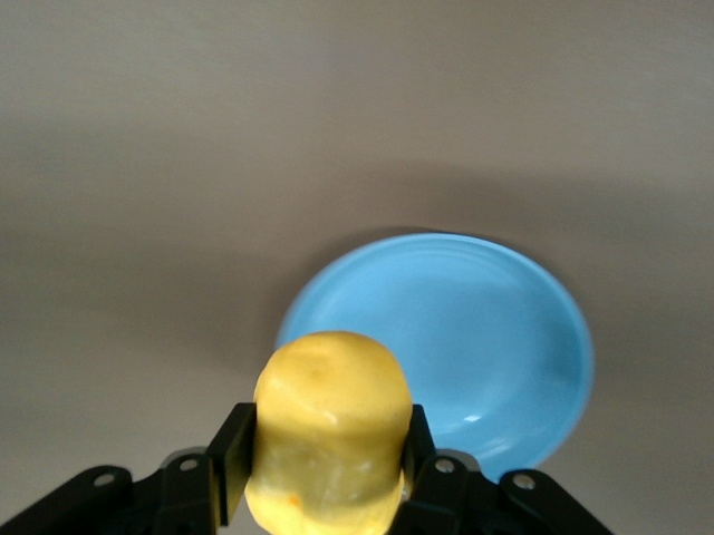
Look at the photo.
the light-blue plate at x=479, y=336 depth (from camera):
28 cm
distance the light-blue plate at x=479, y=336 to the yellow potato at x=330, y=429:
17 cm
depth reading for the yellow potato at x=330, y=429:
13 cm
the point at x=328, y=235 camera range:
27 cm
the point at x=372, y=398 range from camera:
14 cm
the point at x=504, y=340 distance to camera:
28 cm
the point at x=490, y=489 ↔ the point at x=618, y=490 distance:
29 cm
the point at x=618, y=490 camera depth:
32 cm
